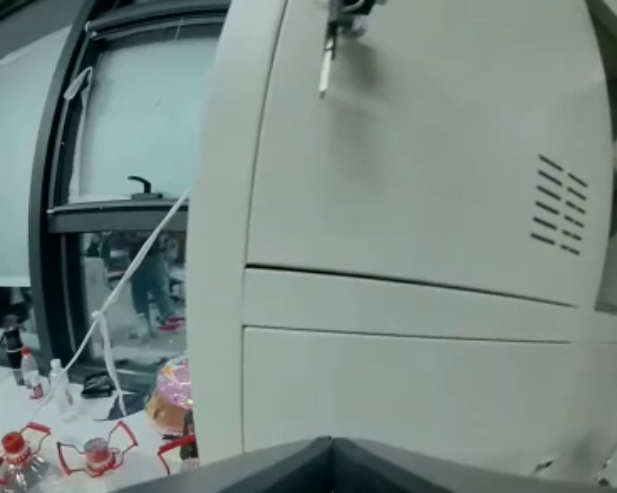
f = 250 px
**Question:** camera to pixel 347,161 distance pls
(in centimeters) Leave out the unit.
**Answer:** 12.9

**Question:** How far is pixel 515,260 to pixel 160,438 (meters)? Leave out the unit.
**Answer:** 0.886

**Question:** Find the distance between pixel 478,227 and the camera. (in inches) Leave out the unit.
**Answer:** 5.3

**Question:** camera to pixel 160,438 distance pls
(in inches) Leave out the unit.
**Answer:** 21.5

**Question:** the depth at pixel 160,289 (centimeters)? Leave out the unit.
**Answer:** 122.5

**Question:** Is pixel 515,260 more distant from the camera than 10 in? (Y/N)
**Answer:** N

